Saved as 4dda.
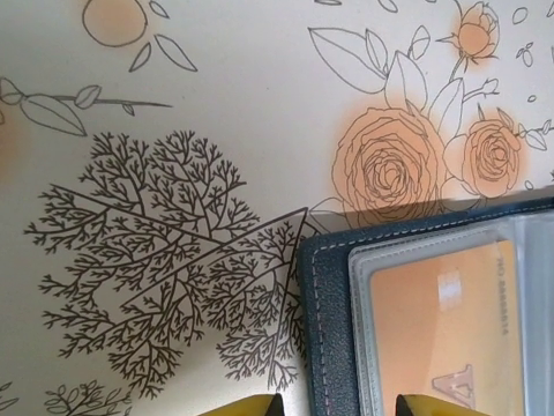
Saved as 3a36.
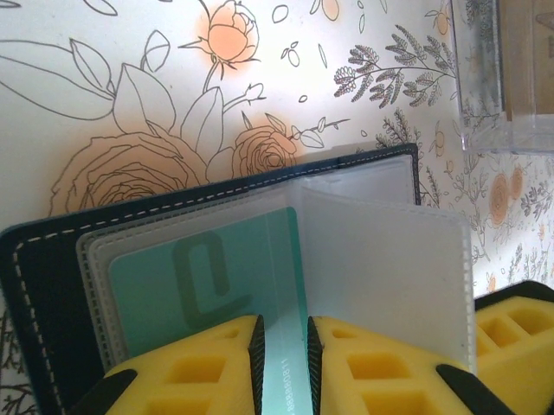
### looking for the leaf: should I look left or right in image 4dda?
Left

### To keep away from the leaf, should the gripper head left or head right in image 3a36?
Right

